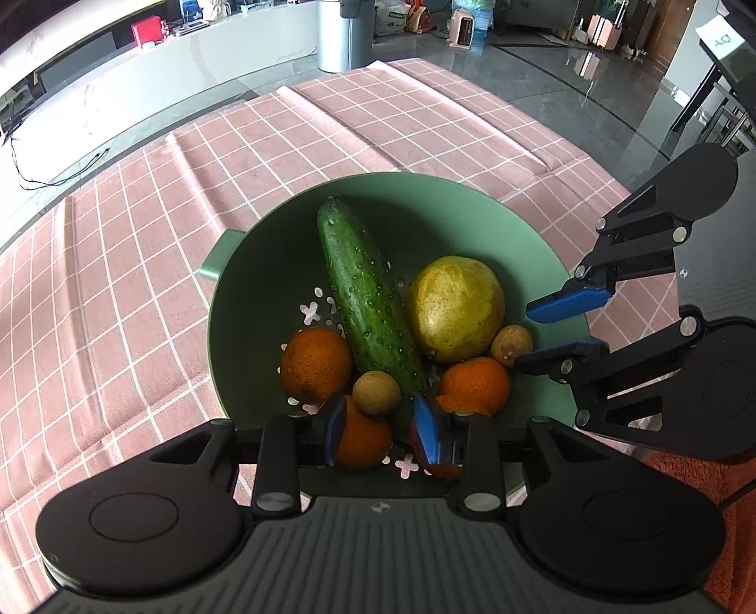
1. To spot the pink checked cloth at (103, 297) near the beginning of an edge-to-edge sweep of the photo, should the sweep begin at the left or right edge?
left
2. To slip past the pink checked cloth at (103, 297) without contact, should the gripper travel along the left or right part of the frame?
right
